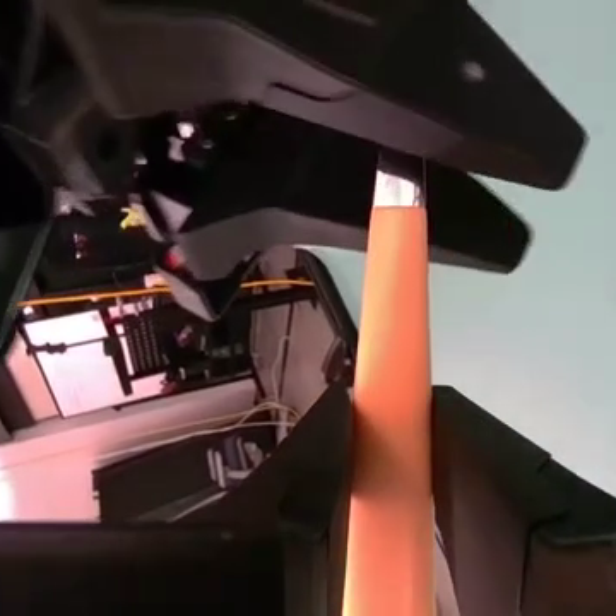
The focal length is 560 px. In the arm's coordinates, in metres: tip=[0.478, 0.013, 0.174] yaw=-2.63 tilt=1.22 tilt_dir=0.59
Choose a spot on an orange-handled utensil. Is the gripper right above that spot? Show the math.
Orange-handled utensil: at (385, 394)
Going straight down, the gripper lands: right of the picture
Error right in the picture ≈ 0.011 m (measured parallel to the ground, though from here the point appears left of the landing spot)
Error up in the picture ≈ 0.011 m
Picture right, in the arm's axes = (cos(yaw), sin(yaw)) = (cos(-2.63), sin(-2.63)) = (-0.872, -0.490)
Picture up, in the arm's axes = (-sin(yaw), cos(yaw)) = (0.490, -0.872)
Move = error right × picture right + error up × picture up = 0.011 × (-0.872, -0.490) + 0.011 × (0.490, -0.872) = (-0.004, -0.015) m
New position = tip + move = (0.478, 0.013) + (-0.004, -0.015) = (0.474, -0.002) m
Length of the move = √((-0.004)² + (-0.015)²) = 0.016 m
Lined up (within 0.02 m)? 0.016 < 0.02, so yes
